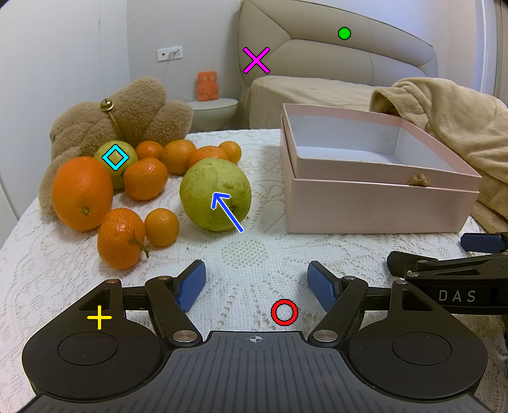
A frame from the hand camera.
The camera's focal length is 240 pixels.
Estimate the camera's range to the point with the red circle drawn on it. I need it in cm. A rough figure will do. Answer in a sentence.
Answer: The point with the red circle drawn on it is at a depth of 14 centimetres.
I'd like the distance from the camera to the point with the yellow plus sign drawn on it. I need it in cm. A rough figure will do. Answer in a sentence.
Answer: The camera sees the point with the yellow plus sign drawn on it at a depth of 6 centimetres.
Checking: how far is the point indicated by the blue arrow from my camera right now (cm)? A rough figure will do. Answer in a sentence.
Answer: Along the camera's viewing axis, the point indicated by the blue arrow is 17 centimetres out.
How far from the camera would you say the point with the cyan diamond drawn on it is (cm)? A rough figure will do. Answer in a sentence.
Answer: The distance from the camera to the point with the cyan diamond drawn on it comes out to 23 centimetres.
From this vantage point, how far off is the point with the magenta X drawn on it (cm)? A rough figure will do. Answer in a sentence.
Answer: The point with the magenta X drawn on it has a depth from the camera of 121 centimetres.
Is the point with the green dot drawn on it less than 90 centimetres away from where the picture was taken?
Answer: no
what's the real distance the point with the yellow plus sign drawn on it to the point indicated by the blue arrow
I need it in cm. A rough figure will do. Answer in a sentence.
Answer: Going straight from the point with the yellow plus sign drawn on it to the point indicated by the blue arrow covers 12 centimetres.
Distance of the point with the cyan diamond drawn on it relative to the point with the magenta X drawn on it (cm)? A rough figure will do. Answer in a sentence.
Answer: Taking depth into account, the point with the magenta X drawn on it and the point with the cyan diamond drawn on it are 129 centimetres apart.
